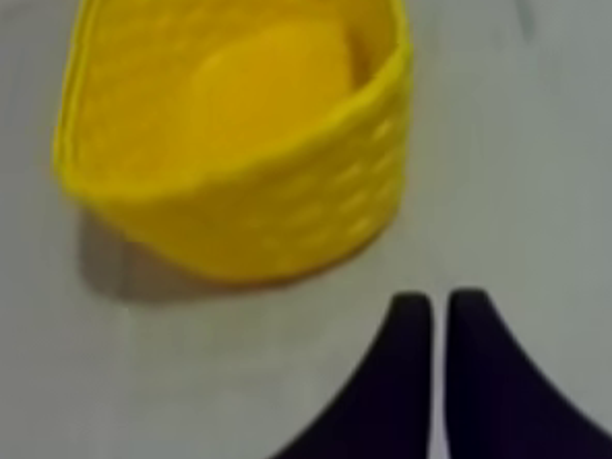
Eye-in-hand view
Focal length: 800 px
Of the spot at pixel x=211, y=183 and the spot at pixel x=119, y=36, the spot at pixel x=211, y=183 is higher.
